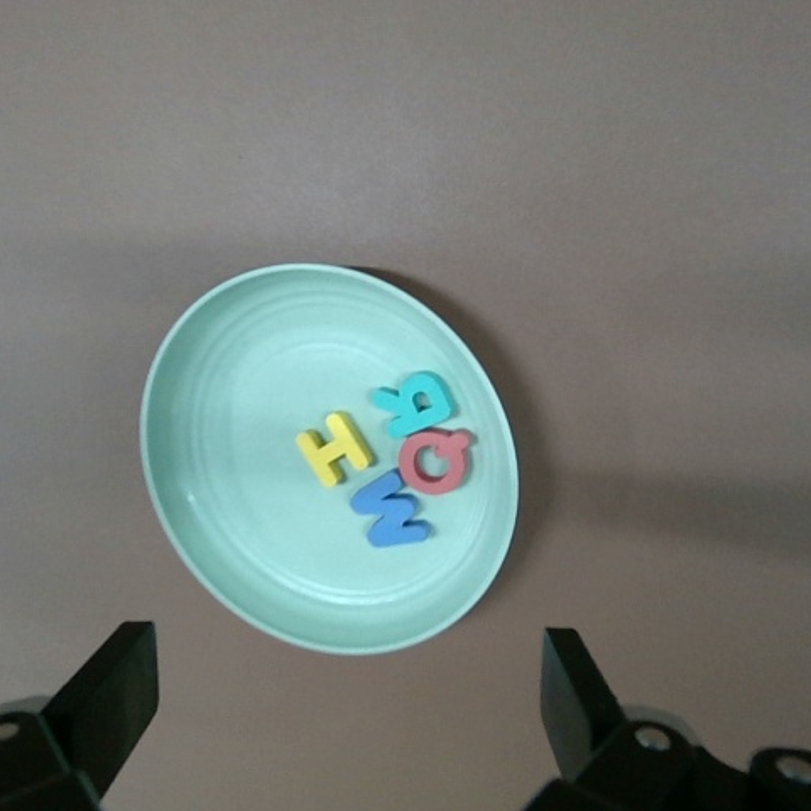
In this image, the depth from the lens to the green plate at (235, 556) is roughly 36.6 centimeters.
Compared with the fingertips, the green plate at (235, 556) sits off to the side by 7.7 centimeters to the left.
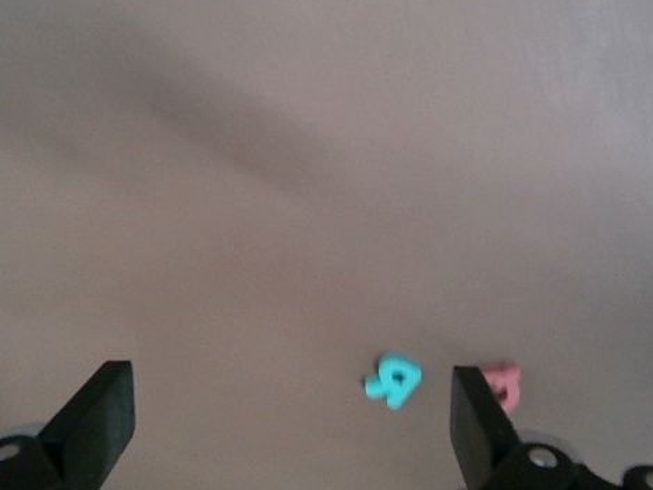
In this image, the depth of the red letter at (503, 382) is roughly 33.5 centimeters.
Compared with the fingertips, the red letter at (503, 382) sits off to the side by 12.0 centimeters to the right.
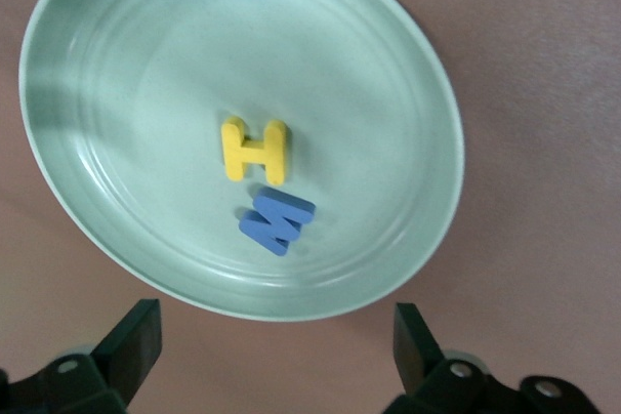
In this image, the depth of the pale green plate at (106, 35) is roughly 17.2 centimeters.
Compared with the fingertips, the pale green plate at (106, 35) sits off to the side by 7.6 centimeters to the left.
